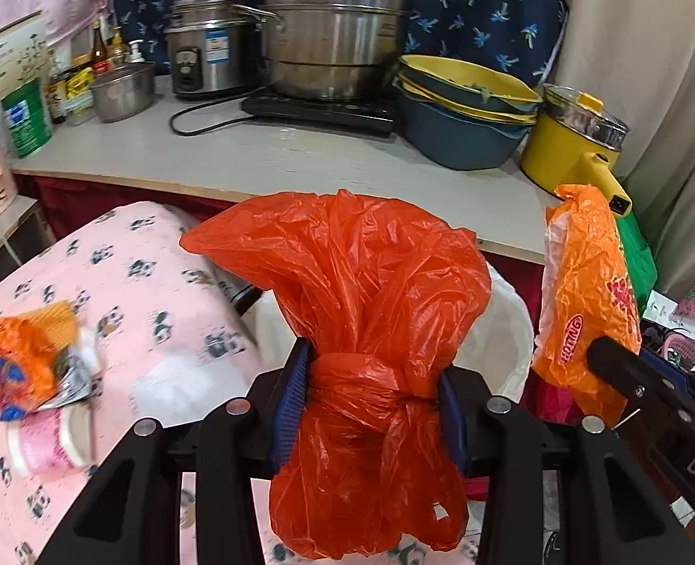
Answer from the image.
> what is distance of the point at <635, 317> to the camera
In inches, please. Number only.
4.5
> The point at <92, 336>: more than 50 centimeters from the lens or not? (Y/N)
N
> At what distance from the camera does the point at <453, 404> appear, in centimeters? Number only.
8.0
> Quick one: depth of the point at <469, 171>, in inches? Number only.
18.2
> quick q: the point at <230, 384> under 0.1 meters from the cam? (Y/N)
N
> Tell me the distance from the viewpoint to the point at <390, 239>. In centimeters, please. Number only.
11.1
